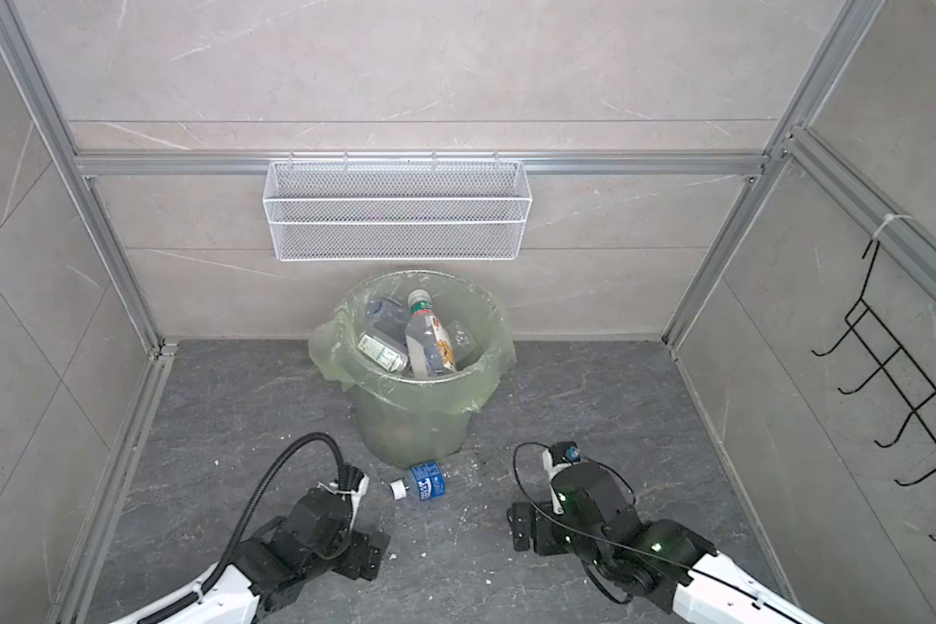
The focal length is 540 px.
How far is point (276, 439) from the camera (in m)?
1.06
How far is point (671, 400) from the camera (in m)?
1.14
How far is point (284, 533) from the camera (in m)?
0.65
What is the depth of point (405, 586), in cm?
88.4
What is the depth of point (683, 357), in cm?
126.3
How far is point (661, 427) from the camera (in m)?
1.09
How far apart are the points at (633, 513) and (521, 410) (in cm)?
50.5
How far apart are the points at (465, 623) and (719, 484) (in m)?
0.55
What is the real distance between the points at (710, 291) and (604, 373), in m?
0.27
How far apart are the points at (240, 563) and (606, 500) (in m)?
0.41
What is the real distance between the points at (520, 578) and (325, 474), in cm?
38.6
